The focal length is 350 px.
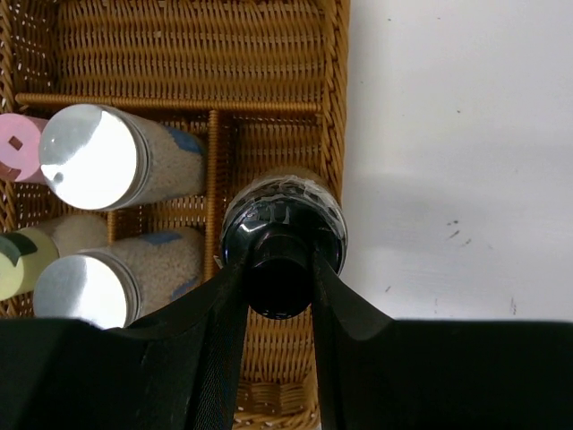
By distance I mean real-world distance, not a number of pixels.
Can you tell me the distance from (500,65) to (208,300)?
13.57 inches

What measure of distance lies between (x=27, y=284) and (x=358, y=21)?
34.6cm

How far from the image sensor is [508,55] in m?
0.32

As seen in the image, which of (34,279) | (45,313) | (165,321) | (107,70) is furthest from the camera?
(107,70)

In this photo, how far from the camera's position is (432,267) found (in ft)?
1.08

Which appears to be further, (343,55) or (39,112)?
(39,112)

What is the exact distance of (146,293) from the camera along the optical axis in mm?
212

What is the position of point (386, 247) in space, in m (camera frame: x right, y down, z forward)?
(0.087, 0.033, 0.333)

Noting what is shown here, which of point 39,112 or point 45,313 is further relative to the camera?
point 39,112

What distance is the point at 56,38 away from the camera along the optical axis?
1.096 feet

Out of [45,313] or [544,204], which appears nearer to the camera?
[45,313]

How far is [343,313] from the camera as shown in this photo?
8.3cm

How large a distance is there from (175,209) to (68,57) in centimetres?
18.1

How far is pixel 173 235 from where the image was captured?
28.9 cm

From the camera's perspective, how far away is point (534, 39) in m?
0.31

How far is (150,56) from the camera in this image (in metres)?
0.33

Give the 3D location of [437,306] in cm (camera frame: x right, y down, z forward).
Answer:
(13.6, 9.0, 33.3)

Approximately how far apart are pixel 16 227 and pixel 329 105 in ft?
0.95

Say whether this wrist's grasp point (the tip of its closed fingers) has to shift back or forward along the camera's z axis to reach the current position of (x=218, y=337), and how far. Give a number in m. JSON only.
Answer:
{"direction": "back", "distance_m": 0.065}

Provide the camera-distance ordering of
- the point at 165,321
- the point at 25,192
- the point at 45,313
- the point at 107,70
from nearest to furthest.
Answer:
the point at 165,321, the point at 45,313, the point at 25,192, the point at 107,70

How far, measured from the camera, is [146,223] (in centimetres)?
34.0

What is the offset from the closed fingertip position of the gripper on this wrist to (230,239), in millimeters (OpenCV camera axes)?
(-22, -7, 5)

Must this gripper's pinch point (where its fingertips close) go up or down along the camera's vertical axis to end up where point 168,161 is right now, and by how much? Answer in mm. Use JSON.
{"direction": "up", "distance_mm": 51}

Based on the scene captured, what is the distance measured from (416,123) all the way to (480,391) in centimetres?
32.4

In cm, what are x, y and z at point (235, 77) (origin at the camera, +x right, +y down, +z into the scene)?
(-5.5, -12.6, 32.7)

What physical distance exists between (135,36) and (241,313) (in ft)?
1.07

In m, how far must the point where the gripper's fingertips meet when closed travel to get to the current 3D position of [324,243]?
0.02
